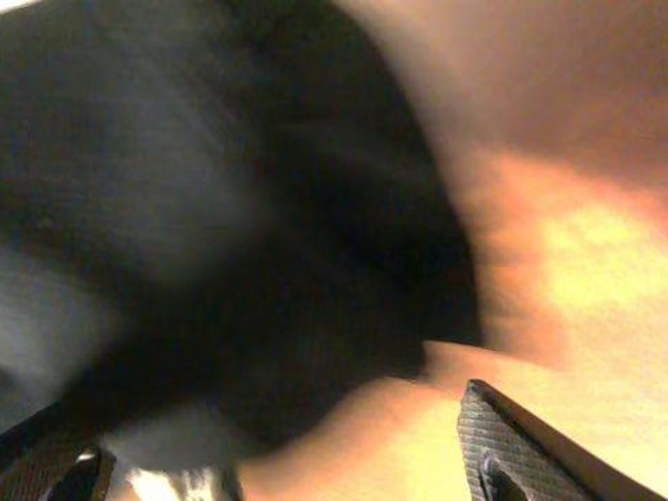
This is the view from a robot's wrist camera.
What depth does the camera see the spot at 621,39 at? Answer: Maybe 0.14 m.
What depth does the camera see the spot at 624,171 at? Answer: Maybe 0.14 m.
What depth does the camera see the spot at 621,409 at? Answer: Maybe 0.14 m.
